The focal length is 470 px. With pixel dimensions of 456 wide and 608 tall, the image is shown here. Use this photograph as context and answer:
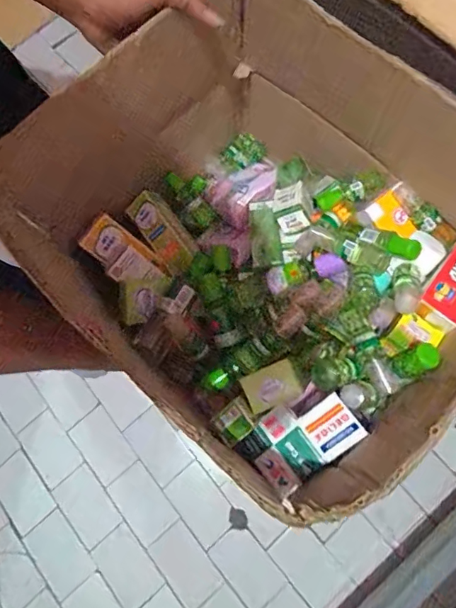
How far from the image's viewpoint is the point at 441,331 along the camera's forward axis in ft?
1.338

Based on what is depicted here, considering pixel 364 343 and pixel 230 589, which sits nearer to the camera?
pixel 364 343

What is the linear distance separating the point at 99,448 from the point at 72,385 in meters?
0.151

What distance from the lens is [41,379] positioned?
1.093 m

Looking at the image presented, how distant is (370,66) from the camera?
0.355 metres

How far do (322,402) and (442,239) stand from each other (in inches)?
7.83

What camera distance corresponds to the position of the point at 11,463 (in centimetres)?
108.5

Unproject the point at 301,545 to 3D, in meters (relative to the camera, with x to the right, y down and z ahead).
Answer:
(0.148, 0.479, 1.008)

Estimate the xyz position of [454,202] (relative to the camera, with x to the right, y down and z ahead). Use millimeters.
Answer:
(205, -93, 420)

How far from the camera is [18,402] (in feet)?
3.586

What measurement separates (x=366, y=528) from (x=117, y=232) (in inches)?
32.89

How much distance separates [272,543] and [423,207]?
821mm

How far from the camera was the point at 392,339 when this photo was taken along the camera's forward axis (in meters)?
0.399

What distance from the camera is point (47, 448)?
1.080 m

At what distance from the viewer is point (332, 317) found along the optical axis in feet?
1.332

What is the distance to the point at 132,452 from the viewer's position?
106.1 cm

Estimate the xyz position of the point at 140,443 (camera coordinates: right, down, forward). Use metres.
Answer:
(-0.193, 0.301, 1.064)

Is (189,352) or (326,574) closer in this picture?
(189,352)

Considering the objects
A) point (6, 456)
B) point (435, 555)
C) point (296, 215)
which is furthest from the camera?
point (6, 456)

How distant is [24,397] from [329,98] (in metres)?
0.956

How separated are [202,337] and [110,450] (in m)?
0.699

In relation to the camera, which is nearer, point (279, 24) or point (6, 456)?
point (279, 24)

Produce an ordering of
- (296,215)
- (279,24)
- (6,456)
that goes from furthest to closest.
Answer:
(6,456)
(296,215)
(279,24)
